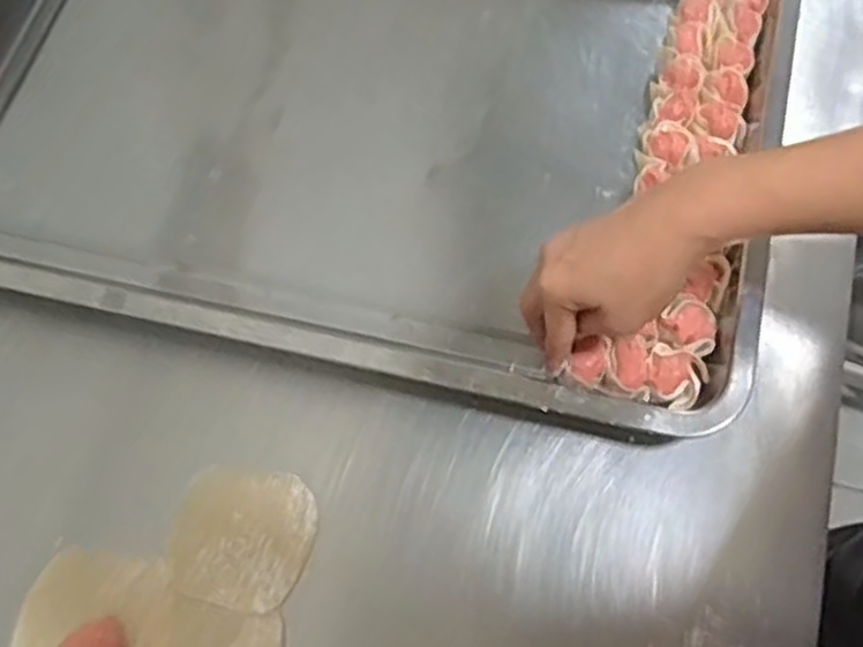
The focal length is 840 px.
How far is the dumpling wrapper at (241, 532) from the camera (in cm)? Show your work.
Opposite edges: (168, 540), (314, 540)
True size: about 8.4 cm
Size in the image = 314 - 168 = 146 px
Depth = focal length * true size / size in the image = 840 * 8.4 / 146 = 48.3 cm
